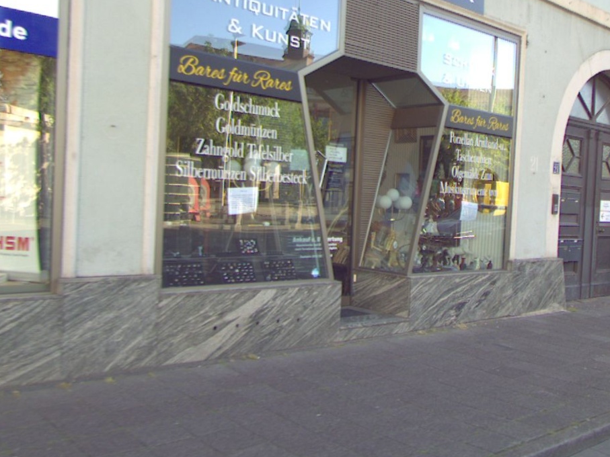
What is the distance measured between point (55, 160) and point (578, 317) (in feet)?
20.8

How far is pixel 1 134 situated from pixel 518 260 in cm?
576

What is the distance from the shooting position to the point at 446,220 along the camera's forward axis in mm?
8793

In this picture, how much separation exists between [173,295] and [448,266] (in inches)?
138

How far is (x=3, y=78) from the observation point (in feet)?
15.2

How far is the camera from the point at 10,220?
185 inches

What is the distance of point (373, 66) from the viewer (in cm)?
680

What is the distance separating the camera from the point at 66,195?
4626 mm

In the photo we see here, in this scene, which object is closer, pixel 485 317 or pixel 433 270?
pixel 433 270

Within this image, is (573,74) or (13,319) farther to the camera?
(573,74)

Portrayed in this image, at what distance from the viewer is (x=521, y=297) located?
316 inches

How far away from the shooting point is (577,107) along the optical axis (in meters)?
9.35

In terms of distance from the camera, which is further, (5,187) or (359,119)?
(359,119)

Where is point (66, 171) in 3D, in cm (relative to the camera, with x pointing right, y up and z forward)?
(-162, 38, 462)

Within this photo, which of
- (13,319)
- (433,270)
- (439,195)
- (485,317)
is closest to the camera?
(13,319)

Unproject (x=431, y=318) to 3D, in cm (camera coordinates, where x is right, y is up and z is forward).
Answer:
(132, -90, 690)

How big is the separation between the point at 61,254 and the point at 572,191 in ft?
23.5

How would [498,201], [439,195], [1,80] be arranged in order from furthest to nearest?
[439,195] → [498,201] → [1,80]

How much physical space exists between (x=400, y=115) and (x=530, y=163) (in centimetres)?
187

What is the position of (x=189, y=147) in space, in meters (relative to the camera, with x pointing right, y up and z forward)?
(-2.00, 1.37, 11.72)

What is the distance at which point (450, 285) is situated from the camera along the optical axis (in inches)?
282

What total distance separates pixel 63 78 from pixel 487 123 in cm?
478

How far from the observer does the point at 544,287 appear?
8.30 m
